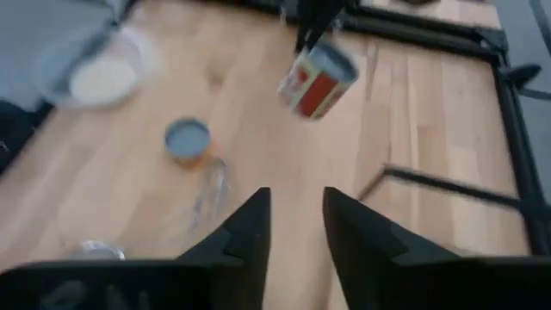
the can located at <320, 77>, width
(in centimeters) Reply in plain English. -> Something like 5.5 centimetres.
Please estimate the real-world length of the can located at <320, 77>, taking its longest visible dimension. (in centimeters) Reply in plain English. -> 7.8 centimetres, roughly.
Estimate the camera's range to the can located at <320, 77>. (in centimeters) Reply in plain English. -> The can located at <320, 77> sits about 25.4 centimetres away.
